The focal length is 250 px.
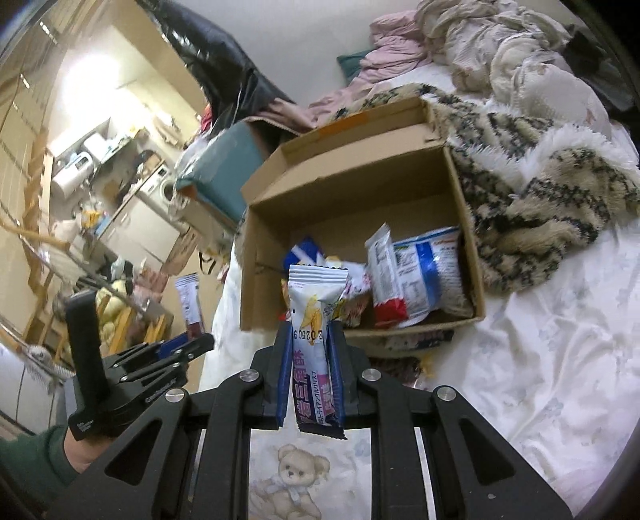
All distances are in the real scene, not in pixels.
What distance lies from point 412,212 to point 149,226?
9.180 ft

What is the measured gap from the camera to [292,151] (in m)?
0.450

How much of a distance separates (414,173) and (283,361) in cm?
26.5

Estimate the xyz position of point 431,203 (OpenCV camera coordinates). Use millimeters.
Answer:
(168, -86, 305)

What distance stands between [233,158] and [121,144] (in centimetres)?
276.6

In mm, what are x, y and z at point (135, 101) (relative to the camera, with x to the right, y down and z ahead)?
(-2334, -2207, 2094)

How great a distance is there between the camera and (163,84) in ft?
7.501

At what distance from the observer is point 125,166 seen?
230.5cm

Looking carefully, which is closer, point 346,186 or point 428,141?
point 428,141

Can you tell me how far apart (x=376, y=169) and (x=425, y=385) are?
250 millimetres

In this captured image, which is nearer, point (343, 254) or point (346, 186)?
point (346, 186)

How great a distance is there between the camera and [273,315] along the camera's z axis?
36.2 cm

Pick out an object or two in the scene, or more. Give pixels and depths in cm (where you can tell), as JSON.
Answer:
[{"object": "cardboard box", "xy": [467, 224], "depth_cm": 18.9}, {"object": "green sleeve", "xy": [31, 464]}, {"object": "white-and-purple banana snack bar", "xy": [316, 316], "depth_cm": 11.1}, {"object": "patterned fluffy blanket", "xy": [540, 188]}]

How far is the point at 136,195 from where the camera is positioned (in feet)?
7.211

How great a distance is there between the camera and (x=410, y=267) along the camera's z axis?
0.239m

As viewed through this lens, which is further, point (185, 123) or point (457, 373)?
point (185, 123)

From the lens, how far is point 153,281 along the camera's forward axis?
2.058 m

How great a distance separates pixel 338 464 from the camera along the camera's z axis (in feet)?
0.697
